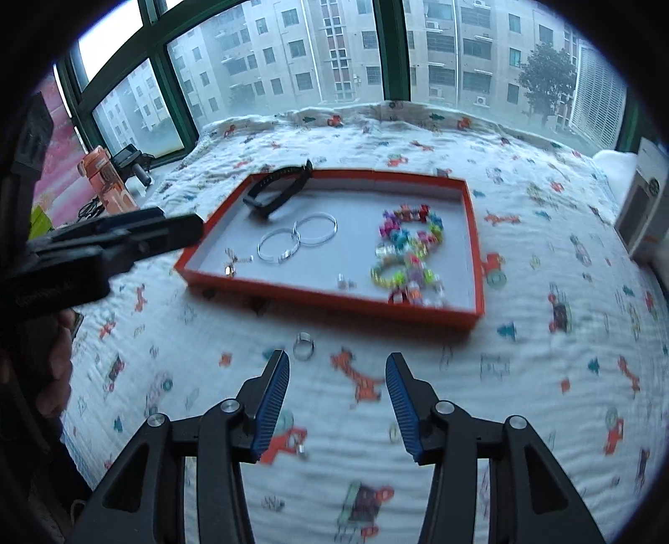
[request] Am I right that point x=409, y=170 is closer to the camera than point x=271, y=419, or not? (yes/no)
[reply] No
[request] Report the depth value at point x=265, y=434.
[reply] 2.9 inches
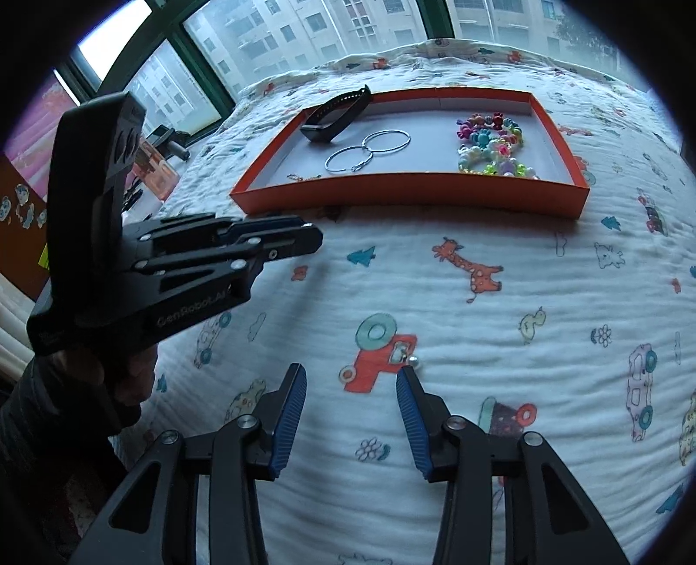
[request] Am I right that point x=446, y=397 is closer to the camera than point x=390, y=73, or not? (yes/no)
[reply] Yes
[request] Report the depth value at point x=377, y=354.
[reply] 5.4 inches
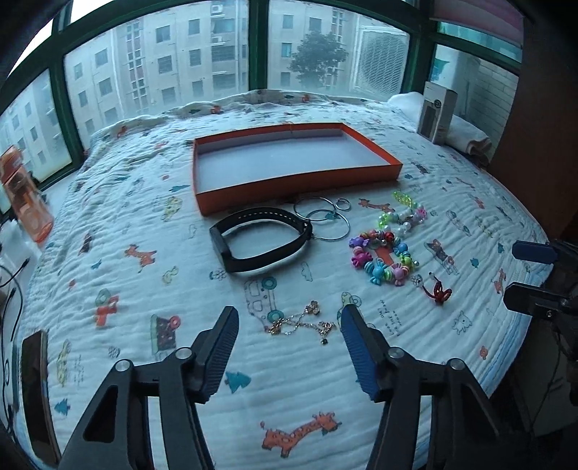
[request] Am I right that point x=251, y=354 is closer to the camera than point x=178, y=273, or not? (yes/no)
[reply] Yes
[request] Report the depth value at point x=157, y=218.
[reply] 9.4 inches
